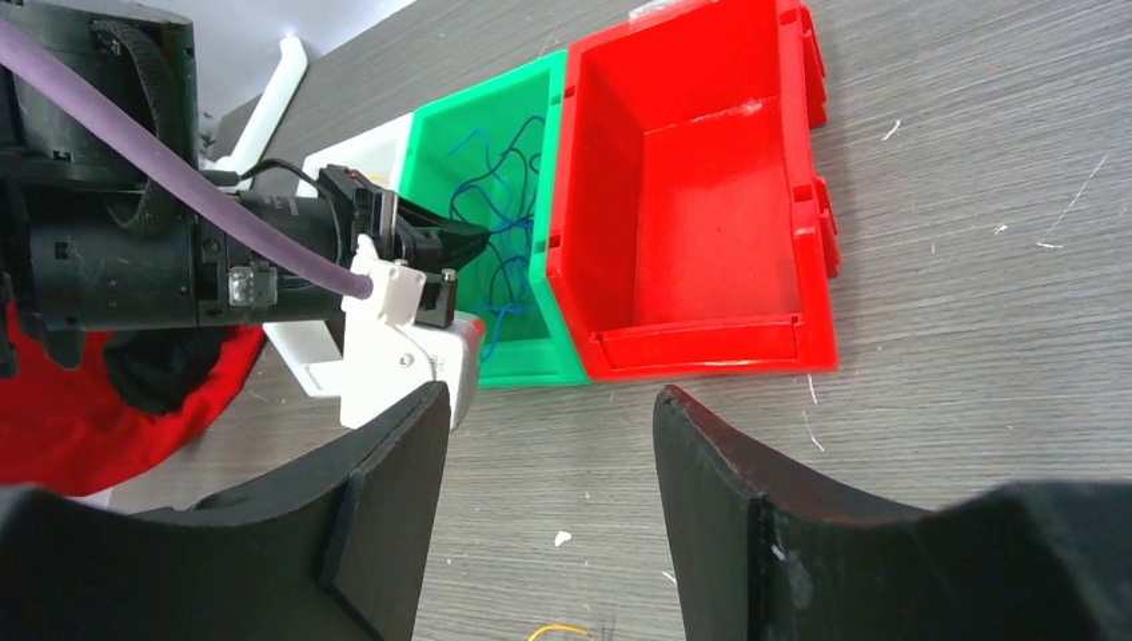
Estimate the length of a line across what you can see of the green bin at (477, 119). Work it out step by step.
Actual size ≈ 18.2 cm
Opposite edges: (481, 84), (501, 387)
Apparent size = sqrt((501 - 481)^2 + (387 - 84)^2) = 304 px
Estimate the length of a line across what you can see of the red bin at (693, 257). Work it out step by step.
Actual size ≈ 12.2 cm
Opposite edges: (556, 194), (824, 182)
Apparent size = sqrt((824 - 556)^2 + (194 - 182)^2) = 268 px
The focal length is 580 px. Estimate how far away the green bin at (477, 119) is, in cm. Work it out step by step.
Depth = focal length * actual size / apparent size = 580 * 18.2 / 304 = 34.7 cm
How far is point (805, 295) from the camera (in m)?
0.231
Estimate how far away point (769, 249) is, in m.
0.302
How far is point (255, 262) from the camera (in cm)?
22.9
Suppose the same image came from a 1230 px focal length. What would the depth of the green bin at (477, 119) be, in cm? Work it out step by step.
Depth = focal length * actual size / apparent size = 1230 * 18.2 / 304 = 73.6 cm
